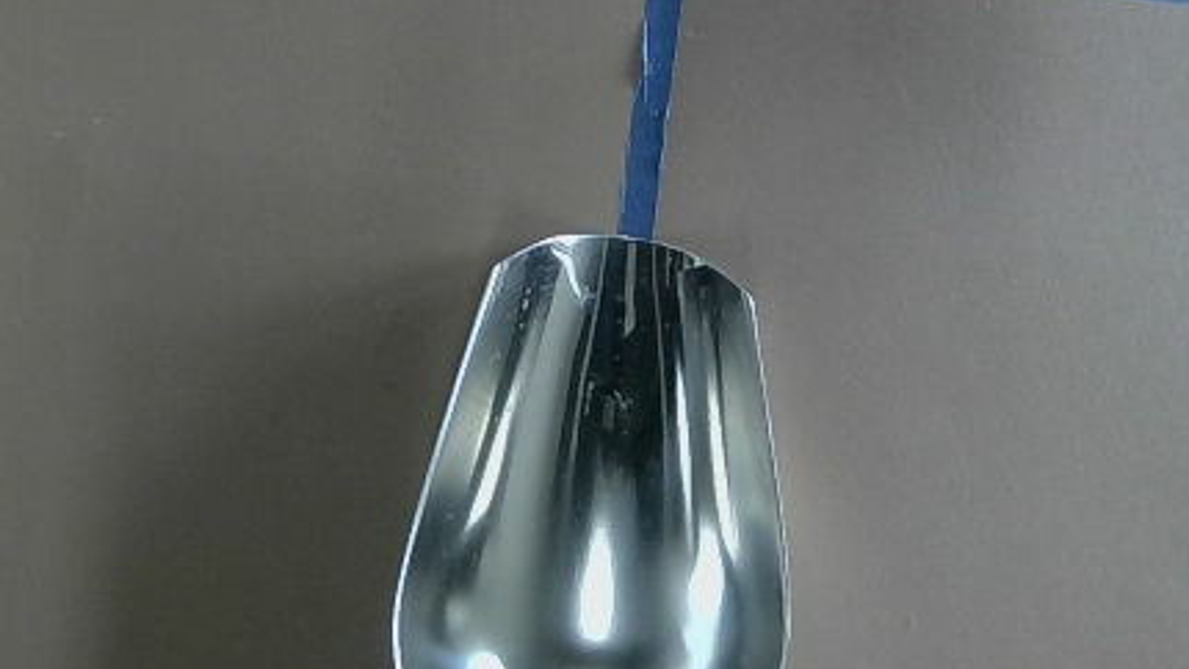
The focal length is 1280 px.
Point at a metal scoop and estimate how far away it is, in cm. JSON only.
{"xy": [593, 573], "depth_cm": 32.9}
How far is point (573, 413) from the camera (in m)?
0.33
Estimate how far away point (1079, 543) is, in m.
0.35
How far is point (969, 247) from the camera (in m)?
0.36
